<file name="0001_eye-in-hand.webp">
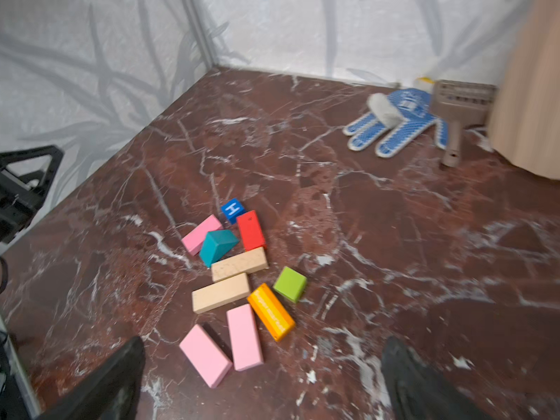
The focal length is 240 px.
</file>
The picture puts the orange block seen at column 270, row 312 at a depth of 11.0 inches.
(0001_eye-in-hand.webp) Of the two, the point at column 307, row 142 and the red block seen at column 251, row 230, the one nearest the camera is the red block seen at column 251, row 230.
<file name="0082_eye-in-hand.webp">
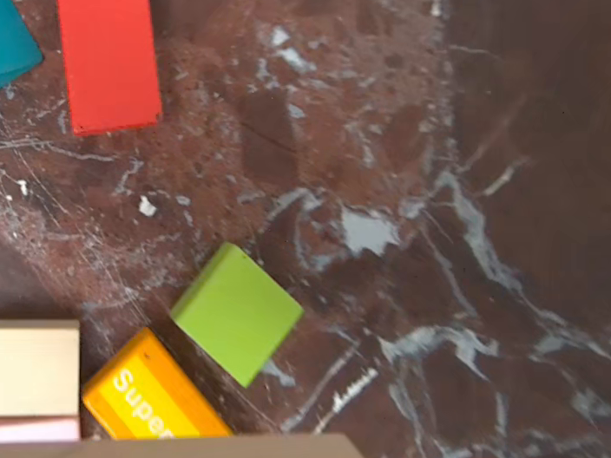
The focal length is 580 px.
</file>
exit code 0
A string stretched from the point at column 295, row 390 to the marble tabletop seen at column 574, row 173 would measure 5.0 inches.
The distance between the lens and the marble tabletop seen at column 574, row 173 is 10.0 inches.
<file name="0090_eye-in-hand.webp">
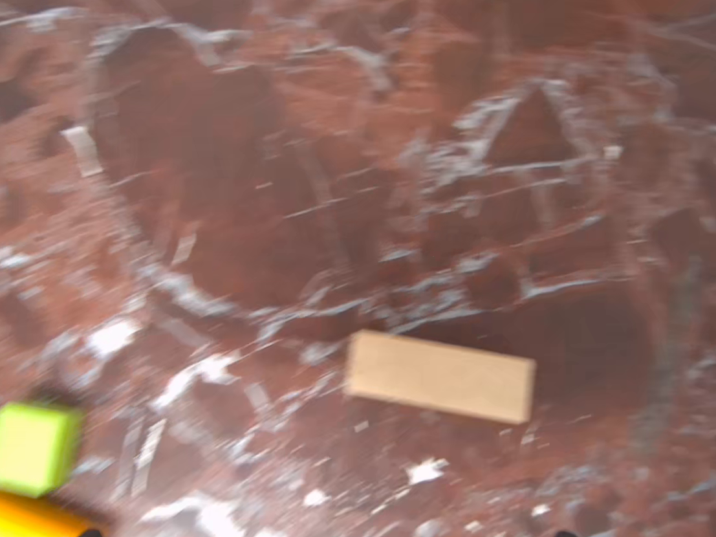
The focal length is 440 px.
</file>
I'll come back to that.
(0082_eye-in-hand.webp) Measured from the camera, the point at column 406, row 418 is 9.2 inches away.
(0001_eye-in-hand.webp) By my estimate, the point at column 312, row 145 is 17.4 inches from the camera.
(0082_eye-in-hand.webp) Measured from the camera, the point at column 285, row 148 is 8.4 inches away.
